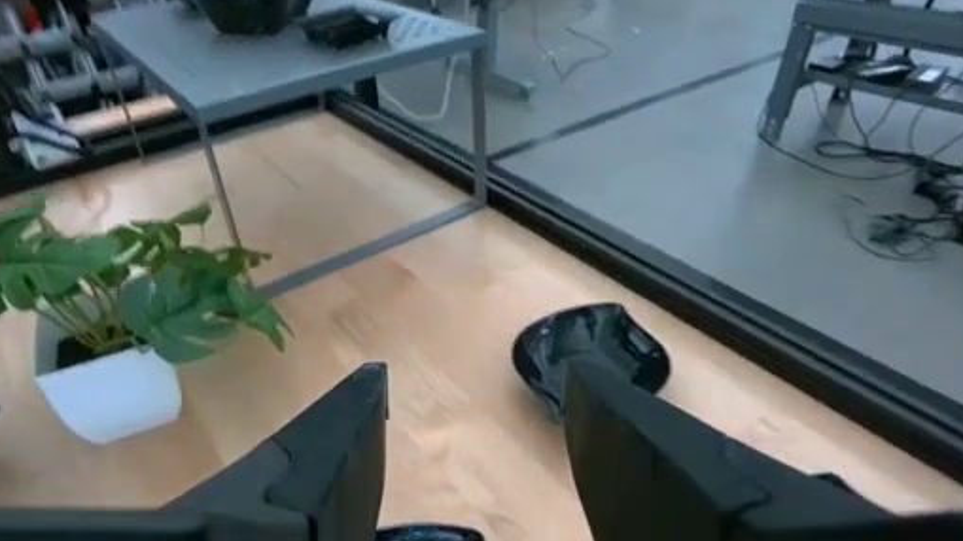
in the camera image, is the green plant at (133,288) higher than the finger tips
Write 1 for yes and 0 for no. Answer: 1
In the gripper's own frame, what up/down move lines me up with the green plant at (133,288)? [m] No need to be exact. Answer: 0.06 meters down
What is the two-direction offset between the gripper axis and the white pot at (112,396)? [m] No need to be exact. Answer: 0.18 meters left; 0.13 meters down
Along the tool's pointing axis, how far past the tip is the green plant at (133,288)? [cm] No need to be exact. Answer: 19 centimeters
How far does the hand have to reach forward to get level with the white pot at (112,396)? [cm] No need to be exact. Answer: 21 centimeters
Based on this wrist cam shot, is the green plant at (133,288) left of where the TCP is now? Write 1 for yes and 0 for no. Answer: 1
